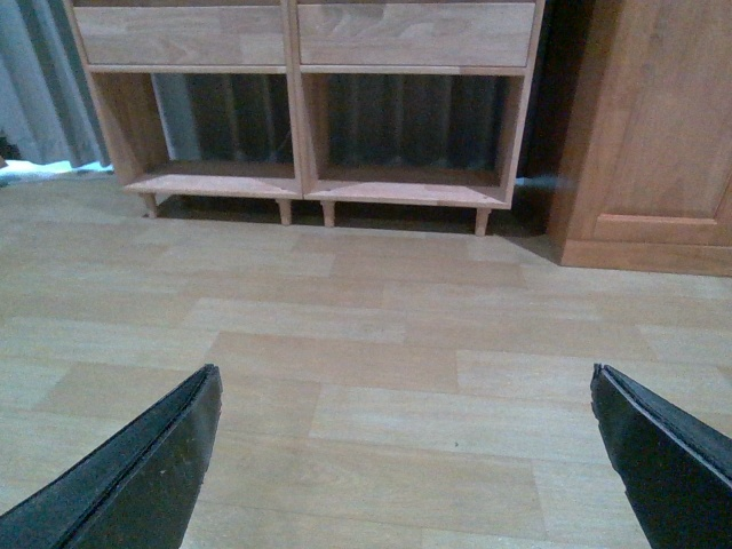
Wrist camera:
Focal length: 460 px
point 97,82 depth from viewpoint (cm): 124.7
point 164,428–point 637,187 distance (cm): 122.8
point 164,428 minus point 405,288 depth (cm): -101.5
